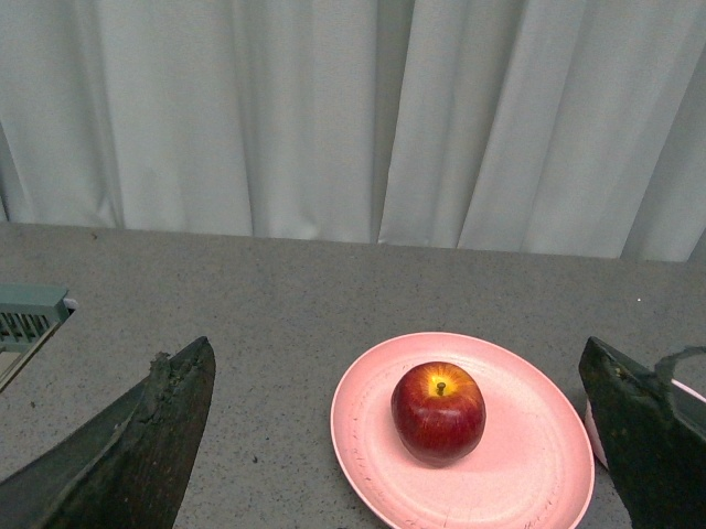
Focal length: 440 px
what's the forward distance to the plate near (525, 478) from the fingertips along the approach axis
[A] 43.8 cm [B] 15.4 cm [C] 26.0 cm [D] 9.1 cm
[B]
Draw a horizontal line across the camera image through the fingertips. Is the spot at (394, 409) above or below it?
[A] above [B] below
[B]
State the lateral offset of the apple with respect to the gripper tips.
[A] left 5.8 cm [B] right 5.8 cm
[B]
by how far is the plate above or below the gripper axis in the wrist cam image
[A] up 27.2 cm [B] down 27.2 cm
[B]
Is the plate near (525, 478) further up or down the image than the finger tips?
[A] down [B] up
[A]
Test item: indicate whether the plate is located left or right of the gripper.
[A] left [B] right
[B]
